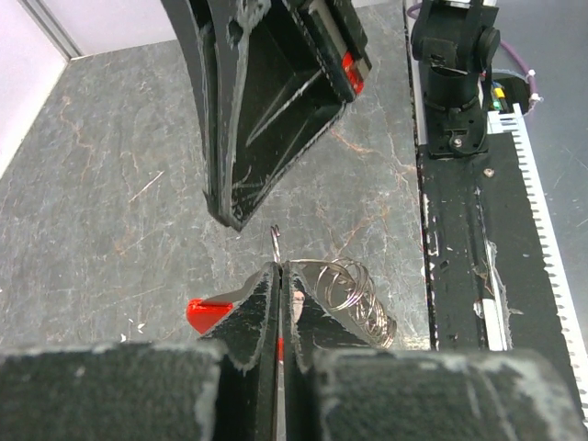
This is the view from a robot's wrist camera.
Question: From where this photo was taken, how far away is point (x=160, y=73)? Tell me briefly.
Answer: Roughly 74.3 centimeters from the viewpoint.

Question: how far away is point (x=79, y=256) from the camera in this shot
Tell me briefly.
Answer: It's 55.3 centimeters away.

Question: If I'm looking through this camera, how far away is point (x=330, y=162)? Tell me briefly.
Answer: 53.8 centimeters, roughly.

